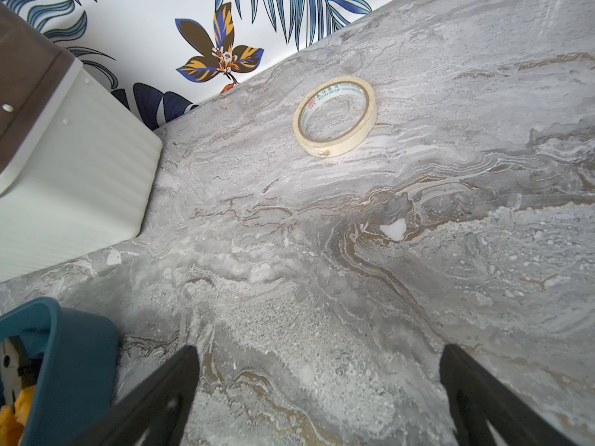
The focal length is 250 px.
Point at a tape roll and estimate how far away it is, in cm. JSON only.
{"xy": [342, 86], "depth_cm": 29.9}
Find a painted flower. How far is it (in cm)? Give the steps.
Position in the image: (223, 59)
Edge pixels: (178, 71), (234, 31)
Size in the image = √((234 − 178)² + (71 − 31)²) = 69 px
Real size ≈ 11.2 cm
Depth = focal length × real size / size in the image = 250 × 11.2 / 69 = 40.6 cm
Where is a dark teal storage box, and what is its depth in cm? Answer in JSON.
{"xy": [74, 336], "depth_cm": 22.0}
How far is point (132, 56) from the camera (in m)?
0.387
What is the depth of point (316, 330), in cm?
19.8
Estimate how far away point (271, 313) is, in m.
0.218
